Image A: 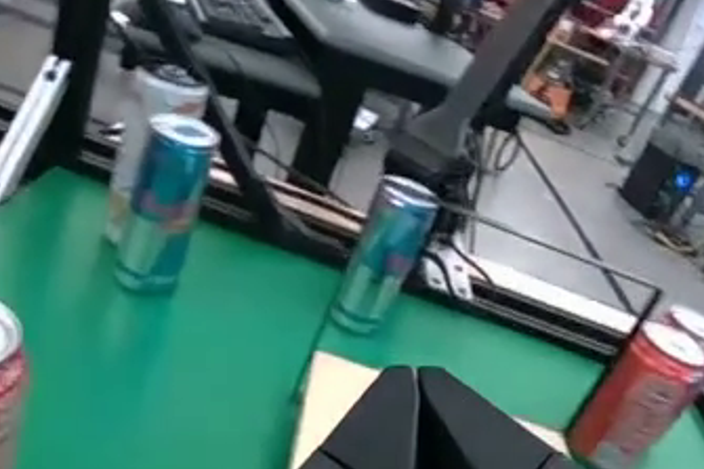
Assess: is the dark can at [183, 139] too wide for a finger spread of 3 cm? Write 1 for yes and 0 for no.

1

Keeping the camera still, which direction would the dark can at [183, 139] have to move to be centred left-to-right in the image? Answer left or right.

Right.

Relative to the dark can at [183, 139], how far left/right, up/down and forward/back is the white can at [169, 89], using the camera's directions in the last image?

1.8 cm to the left / 4.4 cm up / 2.8 cm forward.

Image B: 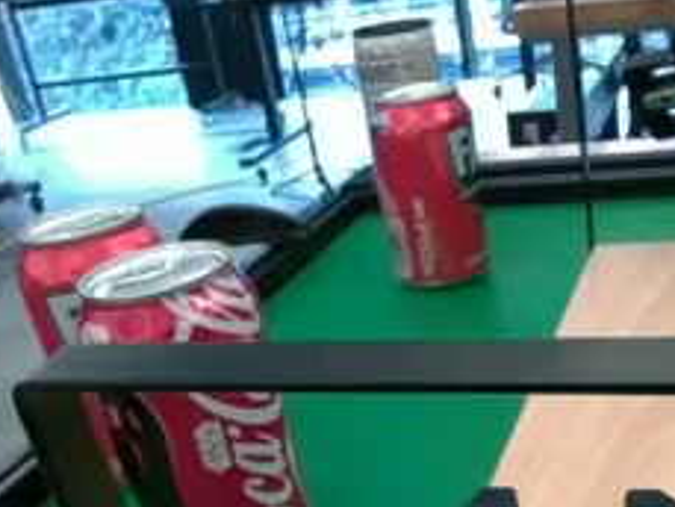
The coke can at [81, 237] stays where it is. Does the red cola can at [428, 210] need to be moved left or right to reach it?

Left.

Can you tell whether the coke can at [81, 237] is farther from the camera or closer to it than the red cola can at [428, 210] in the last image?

Closer.

